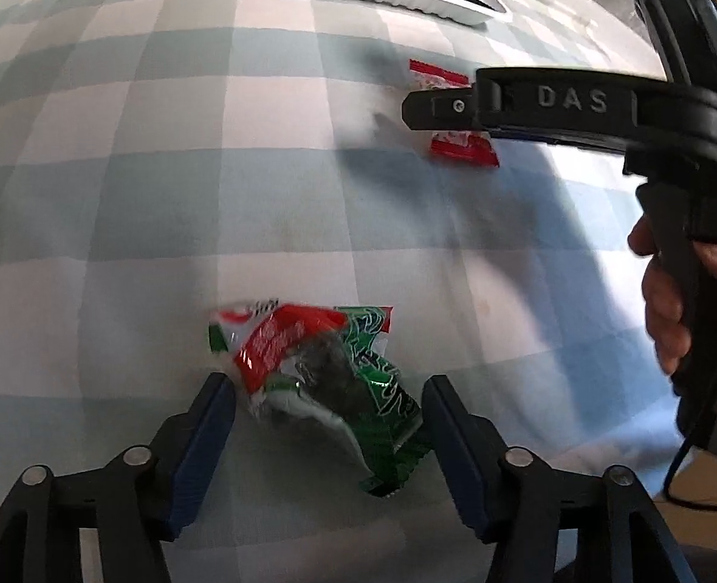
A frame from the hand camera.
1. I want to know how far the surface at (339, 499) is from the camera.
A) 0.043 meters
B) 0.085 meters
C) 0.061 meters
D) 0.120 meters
D)
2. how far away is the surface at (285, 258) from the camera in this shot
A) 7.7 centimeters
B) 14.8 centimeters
B)
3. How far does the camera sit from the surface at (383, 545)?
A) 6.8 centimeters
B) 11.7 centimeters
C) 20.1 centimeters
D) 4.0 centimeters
B)
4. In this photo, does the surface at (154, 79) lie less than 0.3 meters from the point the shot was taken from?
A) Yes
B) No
A)
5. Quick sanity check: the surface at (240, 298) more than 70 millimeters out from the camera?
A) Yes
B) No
A)
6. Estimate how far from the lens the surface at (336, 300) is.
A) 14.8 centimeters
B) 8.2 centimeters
A)
